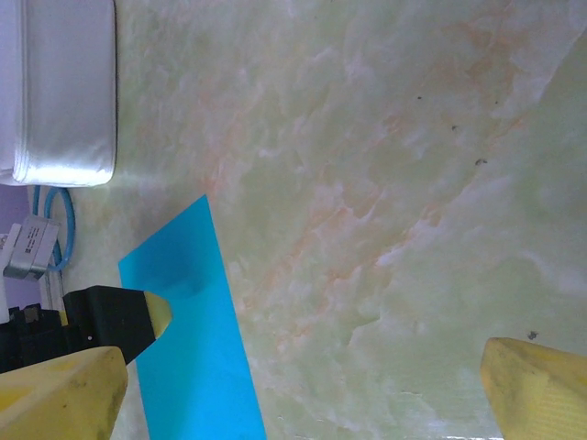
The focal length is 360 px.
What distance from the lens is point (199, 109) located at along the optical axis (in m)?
0.289

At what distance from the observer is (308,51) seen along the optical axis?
0.691 feet

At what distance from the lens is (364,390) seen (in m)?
0.190

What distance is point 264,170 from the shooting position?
23.9cm

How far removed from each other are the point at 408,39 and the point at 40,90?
1.174 feet

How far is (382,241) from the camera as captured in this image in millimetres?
181

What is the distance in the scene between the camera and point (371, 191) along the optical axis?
18.5 centimetres

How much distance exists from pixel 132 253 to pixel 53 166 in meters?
0.121

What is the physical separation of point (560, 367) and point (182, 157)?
0.292 meters

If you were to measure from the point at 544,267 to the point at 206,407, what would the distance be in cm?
27.0

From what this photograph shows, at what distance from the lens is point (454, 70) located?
6.11 inches

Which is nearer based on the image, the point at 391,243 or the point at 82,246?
the point at 391,243

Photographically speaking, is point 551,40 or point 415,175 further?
point 415,175

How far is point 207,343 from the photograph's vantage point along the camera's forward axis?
0.290 m

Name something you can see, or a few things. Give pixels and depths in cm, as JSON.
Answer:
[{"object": "sheet", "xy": [192, 348], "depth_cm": 30.7}]

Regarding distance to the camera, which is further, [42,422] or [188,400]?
[188,400]

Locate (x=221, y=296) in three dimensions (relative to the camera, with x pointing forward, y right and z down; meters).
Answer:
(0.275, -0.057, 0.059)

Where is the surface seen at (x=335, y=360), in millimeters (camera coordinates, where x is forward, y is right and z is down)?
(203, 22, 80)
